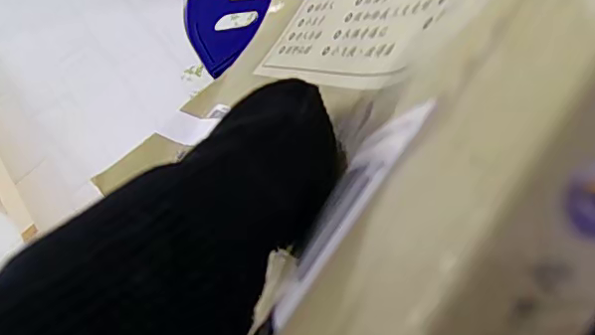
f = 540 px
line length the surface at (142,34) to the surface at (277,109) (cm):
57.1
the surface at (134,230) vs the surface at (277,109) farther:
surface at (277,109)
the surface at (142,34) camera range (cm):
62.5
closer to camera (the surface at (196,2) vs the surface at (296,174)):
surface at (296,174)
camera depth of the surface at (269,187) (cm):
8.2
distance from camera to the surface at (289,214) (cm):
8.4
